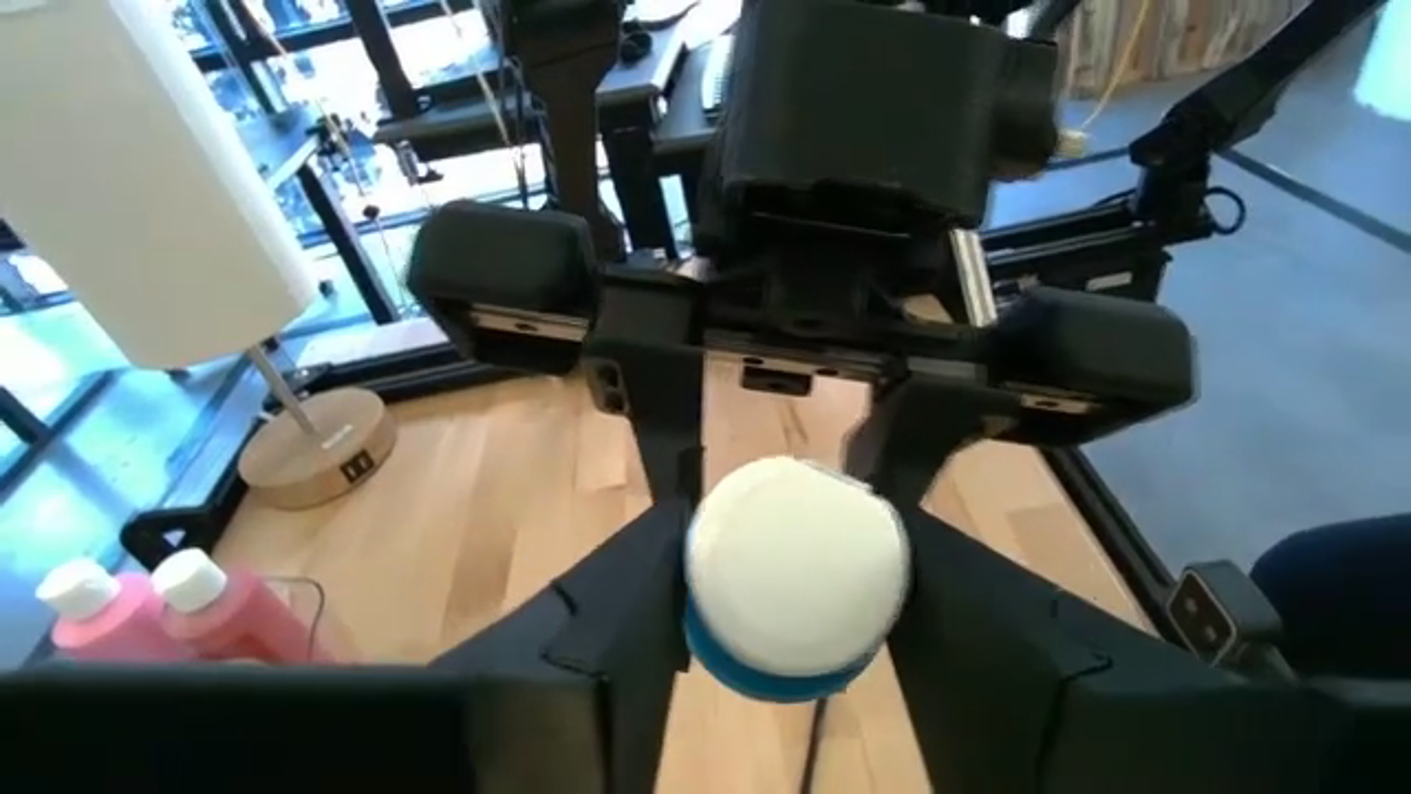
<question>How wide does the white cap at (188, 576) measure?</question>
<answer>1.3 in</answer>
